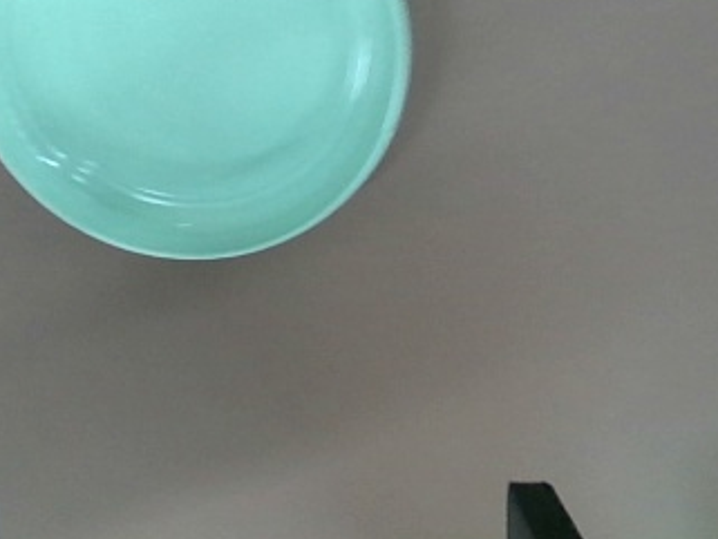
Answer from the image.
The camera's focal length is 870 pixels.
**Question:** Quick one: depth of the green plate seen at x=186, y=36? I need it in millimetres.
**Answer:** 388 mm

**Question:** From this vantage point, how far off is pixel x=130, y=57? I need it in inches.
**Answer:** 15.4 in

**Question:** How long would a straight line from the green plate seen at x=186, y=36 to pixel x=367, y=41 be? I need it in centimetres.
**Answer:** 8.4 cm

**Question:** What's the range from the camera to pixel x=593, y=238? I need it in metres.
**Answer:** 0.448 m

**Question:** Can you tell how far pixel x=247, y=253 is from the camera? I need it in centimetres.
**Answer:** 44.8 cm

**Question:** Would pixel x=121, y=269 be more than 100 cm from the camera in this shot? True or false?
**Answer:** False

